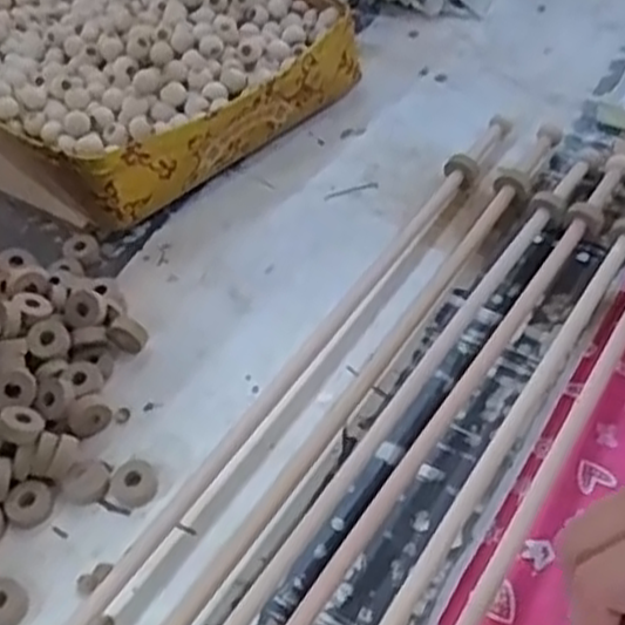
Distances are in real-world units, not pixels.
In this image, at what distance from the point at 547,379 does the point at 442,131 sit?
26.6cm

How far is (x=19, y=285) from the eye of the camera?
56.8cm

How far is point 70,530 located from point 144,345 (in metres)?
0.127

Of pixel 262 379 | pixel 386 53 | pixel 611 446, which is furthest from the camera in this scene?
pixel 386 53

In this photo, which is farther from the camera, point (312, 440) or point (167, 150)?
point (167, 150)

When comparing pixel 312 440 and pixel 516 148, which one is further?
pixel 516 148

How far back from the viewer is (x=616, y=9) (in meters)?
0.785

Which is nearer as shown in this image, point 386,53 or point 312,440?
point 312,440

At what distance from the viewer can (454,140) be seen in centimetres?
69.3

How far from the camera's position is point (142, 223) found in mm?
647

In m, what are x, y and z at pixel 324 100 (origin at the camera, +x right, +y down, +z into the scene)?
(0.010, -0.174, 0.703)

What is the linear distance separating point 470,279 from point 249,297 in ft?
0.489

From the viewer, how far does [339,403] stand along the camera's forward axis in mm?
525

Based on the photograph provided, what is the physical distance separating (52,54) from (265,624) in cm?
49.1

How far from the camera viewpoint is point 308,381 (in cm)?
53.7

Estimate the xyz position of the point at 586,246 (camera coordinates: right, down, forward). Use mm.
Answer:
(185, -44, 587)

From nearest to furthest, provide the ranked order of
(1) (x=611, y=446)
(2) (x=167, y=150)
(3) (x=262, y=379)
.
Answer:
(1) (x=611, y=446)
(3) (x=262, y=379)
(2) (x=167, y=150)

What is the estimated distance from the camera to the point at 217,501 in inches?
19.46

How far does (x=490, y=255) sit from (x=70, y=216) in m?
0.314

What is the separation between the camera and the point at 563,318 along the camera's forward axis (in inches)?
21.61

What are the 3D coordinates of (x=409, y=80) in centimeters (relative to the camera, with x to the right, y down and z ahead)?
(8.5, -20.2, 74.8)

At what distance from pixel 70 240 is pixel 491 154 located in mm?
323

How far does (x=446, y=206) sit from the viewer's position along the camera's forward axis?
0.621m
